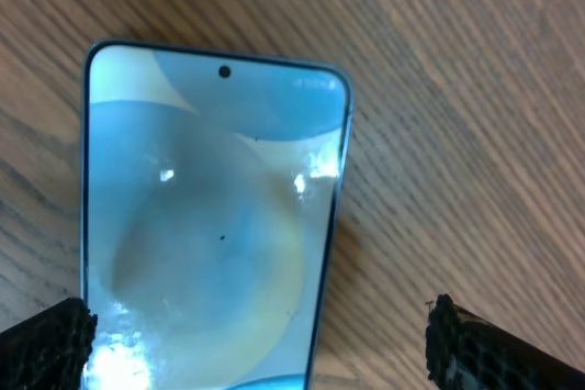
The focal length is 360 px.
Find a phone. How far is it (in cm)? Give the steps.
Pixel: (215, 126)
Endpoints: (82, 213), (334, 218)
Apparent size = √((334 − 82)² + (218 − 213)²) = 252 px
Physical size ≈ 7.5 cm
Depth = focal length × physical size / apparent size = 360 × 7.5 / 252 = 10.7 cm
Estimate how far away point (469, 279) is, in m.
0.14
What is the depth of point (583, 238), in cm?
14.0
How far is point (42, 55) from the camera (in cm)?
10.2
